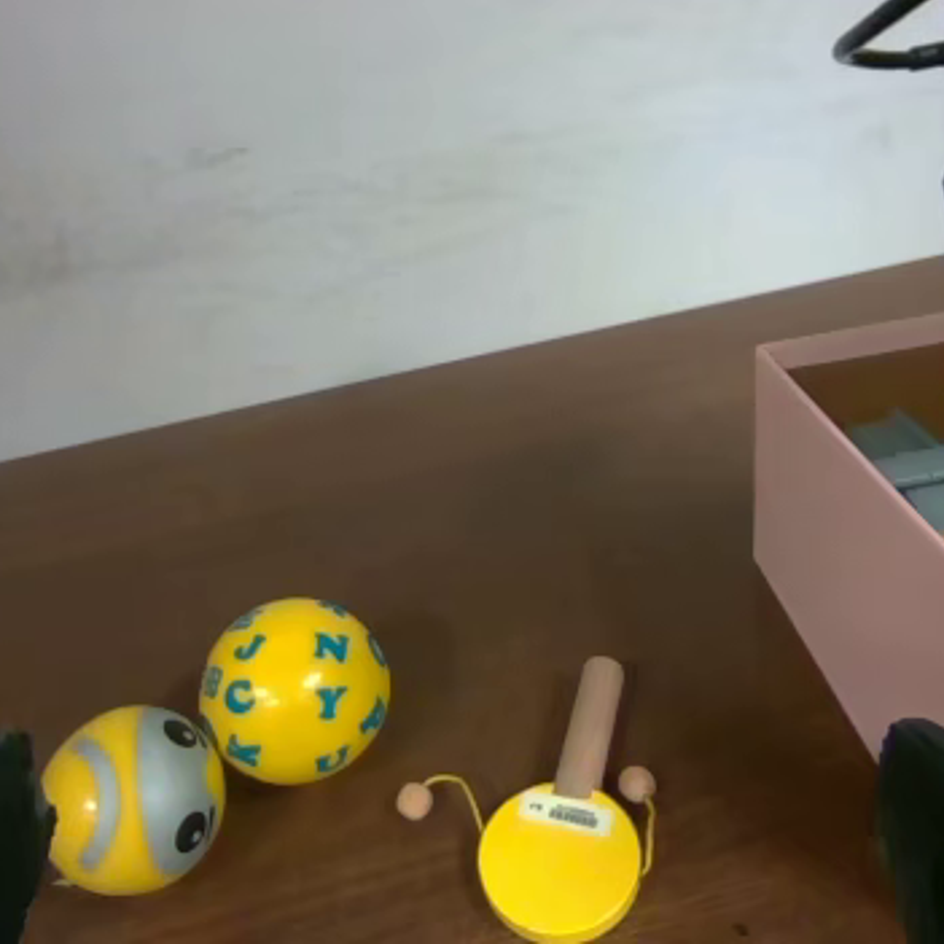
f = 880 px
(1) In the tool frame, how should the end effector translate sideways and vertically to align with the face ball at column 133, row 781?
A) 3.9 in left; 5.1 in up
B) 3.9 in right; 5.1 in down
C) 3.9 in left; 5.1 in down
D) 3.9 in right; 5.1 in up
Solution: C) 3.9 in left; 5.1 in down
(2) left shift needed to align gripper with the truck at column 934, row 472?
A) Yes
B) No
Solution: B) No
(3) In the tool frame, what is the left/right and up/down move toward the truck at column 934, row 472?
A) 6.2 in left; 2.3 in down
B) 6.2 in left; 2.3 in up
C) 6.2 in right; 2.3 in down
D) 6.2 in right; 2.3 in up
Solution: C) 6.2 in right; 2.3 in down
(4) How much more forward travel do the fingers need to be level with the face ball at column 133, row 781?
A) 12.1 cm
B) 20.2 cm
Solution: A) 12.1 cm
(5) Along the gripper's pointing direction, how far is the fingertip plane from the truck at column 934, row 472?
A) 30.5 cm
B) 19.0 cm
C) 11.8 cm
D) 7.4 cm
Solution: B) 19.0 cm
